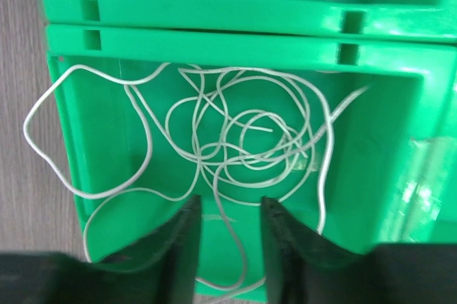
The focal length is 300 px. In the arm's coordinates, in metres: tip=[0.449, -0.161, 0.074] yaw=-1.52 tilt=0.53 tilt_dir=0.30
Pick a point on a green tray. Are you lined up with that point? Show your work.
Green tray: pixel (401, 20)
Spot straight below the gripper: (246, 165)
Error right in the image ≈ 0.057 m
Error up in the image ≈ 0.080 m
Image right, in the arm's axes = (cos(yaw), sin(yaw)) = (cos(-1.52), sin(-1.52)) = (0.051, -0.999)
Image up, in the arm's axes = (-sin(yaw), cos(yaw)) = (0.999, 0.051)
Move = error right × image right + error up × image up = 0.057 × (0.051, -0.999) + 0.080 × (0.999, 0.051) = (0.083, -0.053) m
Goal = tip + move = (0.449, -0.161) + (0.083, -0.053) = (0.532, -0.214) m
Distance to move = √(0.083² + (-0.053)²) = 0.098 m
Lined up (within 0.02 m)? 0.098 ≥ 0.02, so no
